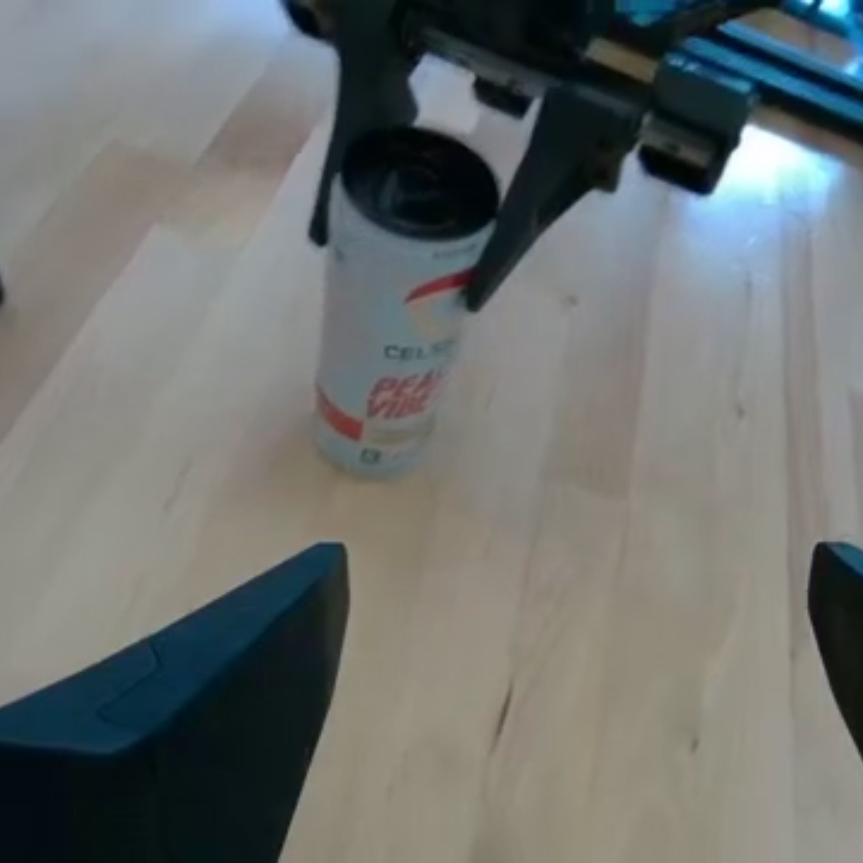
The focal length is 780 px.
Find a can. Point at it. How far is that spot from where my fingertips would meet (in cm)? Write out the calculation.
Where the fingertips would meet: pixel (572, 575), depth: about 11.0 cm
Can: pixel (399, 324), depth: about 27.9 cm
Forward = object depth - fingertip depth = 27.9 - 11.0 = 16.9 cm
Right of the fingertips: about -4.7 cm
Down from the fingertips: about -6.0 cm
Straight-line distance = sqrt(forward^2 + right^2 + down^2) = sqrt(16.9^2 + (-4.7)^2 + (-6.0)^2) = 18.5 cm
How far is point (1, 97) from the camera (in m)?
0.429
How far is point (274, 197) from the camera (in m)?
0.448
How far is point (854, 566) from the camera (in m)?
0.094
